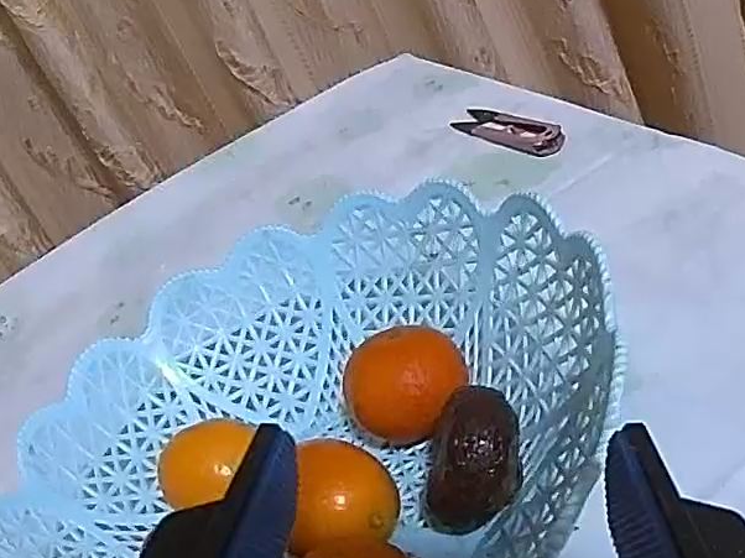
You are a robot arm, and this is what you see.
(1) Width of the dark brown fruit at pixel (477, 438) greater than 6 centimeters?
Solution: no
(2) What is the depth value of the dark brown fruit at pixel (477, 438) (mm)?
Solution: 202 millimeters
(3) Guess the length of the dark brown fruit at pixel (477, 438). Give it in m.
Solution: 0.041 meters
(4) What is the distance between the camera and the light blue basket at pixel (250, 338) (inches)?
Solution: 11.5 inches
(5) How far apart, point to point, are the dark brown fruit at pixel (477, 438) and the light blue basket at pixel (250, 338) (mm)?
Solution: 125 millimeters
